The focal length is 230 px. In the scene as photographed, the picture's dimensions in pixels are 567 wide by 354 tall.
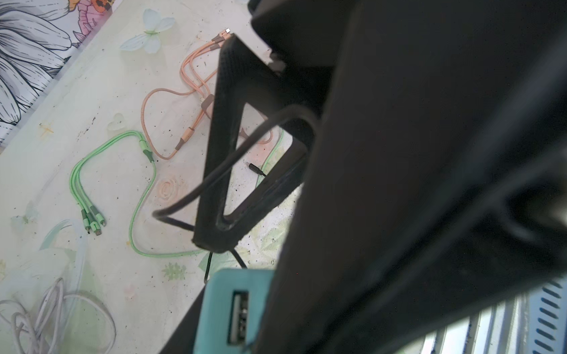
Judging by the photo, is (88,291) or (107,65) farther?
(107,65)

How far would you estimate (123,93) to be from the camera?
1.277ft

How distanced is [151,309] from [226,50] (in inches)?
13.57

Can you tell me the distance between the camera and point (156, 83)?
1.282 feet

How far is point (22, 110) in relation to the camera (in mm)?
408

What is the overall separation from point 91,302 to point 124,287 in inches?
1.68

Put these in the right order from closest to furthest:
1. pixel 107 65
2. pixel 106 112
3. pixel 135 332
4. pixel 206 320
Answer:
pixel 206 320
pixel 135 332
pixel 106 112
pixel 107 65

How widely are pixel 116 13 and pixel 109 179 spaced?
1.143 feet

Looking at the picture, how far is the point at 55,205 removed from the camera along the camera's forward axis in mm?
344

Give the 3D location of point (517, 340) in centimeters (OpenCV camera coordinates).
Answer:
(25.8, 16.8, 27.8)

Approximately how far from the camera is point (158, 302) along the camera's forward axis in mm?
304

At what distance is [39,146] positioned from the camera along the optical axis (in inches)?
14.67

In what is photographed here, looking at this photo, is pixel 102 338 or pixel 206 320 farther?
pixel 102 338

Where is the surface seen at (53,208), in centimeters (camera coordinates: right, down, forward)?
(-36.7, 4.6, 34.4)

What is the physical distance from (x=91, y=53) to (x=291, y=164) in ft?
1.788

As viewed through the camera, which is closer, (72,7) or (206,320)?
(206,320)

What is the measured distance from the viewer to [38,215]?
342 millimetres

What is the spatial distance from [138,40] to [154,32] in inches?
1.37

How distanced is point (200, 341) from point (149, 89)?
0.435 metres

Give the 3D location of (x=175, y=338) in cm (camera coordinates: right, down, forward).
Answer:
(-3.1, 4.3, 6.6)

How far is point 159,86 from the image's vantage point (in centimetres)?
38.8

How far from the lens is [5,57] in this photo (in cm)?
35.6

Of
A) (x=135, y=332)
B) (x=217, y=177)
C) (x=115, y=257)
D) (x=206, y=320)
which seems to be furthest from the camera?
(x=115, y=257)
